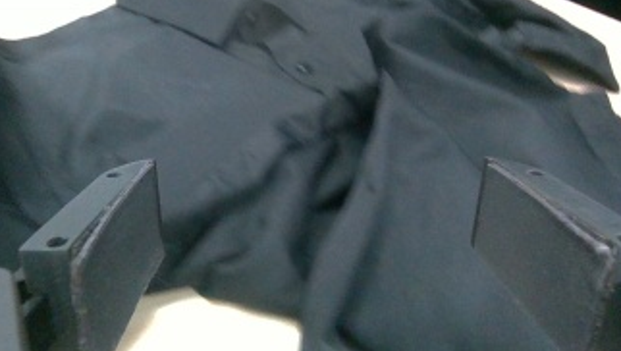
Taking depth into account, what's the distance between the pale table at 207,350 and the point at 51,124?
1. 747 millimetres
2. 140 millimetres
3. 245 millimetres
4. 428 millimetres
2.

Estimate how far from the lens the point at 255,321 is.
1. 168 millimetres
2. 78 millimetres
1.

What is the distance between the camera and the rumpled black shirt at 255,107?
1. 156 millimetres
2. 422 millimetres
3. 692 millimetres
4. 257 millimetres
4.

Can you tell me which is farther away, the point at 488,128 or the pale table at 207,350?
1. the point at 488,128
2. the pale table at 207,350
1.

How far apart are the point at 255,321 and the rumpled black shirt at 255,107 in real space, point to point?
1. 91 millimetres
2. 135 millimetres
3. 61 millimetres
4. 42 millimetres
2.

